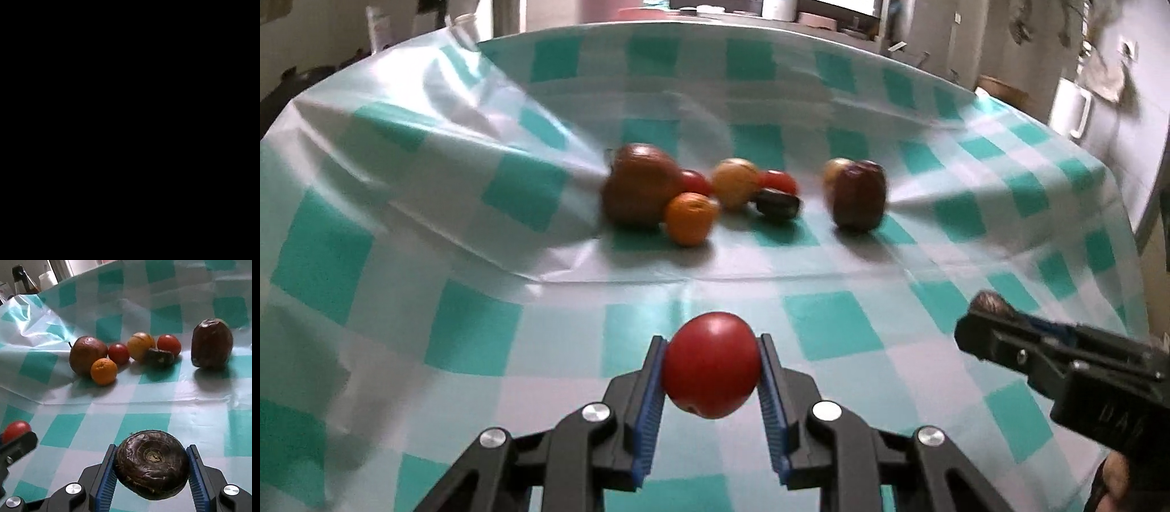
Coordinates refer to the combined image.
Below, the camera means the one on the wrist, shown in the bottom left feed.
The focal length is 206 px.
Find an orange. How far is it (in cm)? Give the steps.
Pixel: (103, 371)
Edges: (94, 362), (114, 381)
Apparent size = sqrt((114 - 94)^2 + (381 - 362)^2) = 28 px
Actual size ≈ 4.1 cm
Distance from the camera = focal length * actual size / apparent size = 206 * 4.1 / 28 = 30.2 cm
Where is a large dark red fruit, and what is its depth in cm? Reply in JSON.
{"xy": [212, 343], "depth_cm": 23.1}
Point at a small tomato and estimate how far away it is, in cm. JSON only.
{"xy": [119, 353], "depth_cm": 32.3}
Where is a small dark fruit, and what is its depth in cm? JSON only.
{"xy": [160, 356], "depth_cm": 27.9}
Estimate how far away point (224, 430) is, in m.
0.190
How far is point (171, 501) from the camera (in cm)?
15.2
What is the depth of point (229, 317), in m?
0.300
